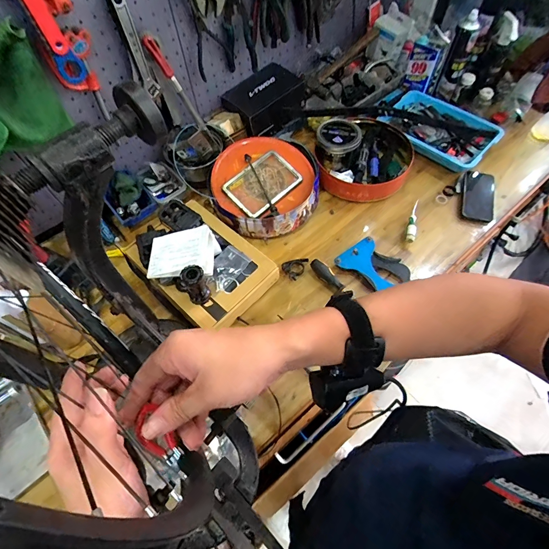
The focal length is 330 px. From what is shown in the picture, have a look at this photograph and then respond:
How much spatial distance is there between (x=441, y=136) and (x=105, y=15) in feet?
3.038

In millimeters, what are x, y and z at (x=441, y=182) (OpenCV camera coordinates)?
(489, -270, 957)

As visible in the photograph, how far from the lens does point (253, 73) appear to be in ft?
2.982

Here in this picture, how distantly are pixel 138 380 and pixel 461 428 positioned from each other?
0.394m

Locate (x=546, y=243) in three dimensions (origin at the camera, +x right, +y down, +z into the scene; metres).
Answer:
(1.473, -0.169, 1.777)

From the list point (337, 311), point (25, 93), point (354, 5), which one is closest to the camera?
point (337, 311)

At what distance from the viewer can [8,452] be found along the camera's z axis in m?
0.647

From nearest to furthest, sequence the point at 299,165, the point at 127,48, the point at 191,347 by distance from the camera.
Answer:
the point at 191,347
the point at 127,48
the point at 299,165

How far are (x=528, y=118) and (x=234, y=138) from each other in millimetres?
983

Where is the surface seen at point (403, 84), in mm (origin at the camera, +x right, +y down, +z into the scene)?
(438, -644, 1110)

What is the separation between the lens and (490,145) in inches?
40.82

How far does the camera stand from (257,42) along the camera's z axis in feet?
2.873

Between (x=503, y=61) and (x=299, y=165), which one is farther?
(x=503, y=61)

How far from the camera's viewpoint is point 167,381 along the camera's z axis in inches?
11.30

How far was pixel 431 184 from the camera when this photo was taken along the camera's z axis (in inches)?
37.43

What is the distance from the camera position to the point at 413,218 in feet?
2.863

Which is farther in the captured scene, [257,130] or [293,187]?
[257,130]

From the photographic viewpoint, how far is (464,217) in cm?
91.8

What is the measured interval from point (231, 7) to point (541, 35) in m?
0.812

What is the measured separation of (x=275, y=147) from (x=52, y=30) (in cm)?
51.2

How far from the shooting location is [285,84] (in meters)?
0.972

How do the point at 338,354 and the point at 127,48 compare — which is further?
the point at 127,48

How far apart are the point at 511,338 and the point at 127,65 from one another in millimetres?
881
